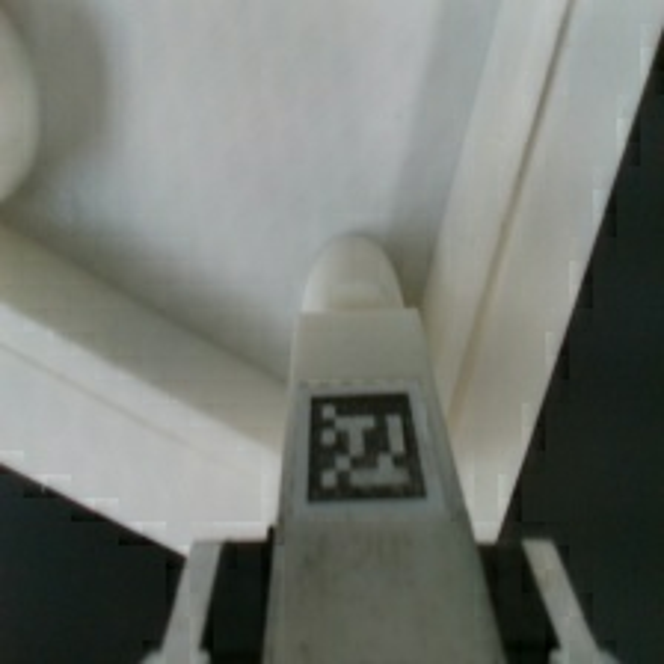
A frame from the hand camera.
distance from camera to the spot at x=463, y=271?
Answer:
about 12.0cm
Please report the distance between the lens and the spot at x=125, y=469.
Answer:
about 13.1cm
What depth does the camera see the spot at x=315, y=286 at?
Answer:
about 13.5cm
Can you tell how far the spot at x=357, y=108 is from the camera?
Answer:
about 13.5cm
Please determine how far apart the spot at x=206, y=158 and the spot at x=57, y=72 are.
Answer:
about 4.2cm
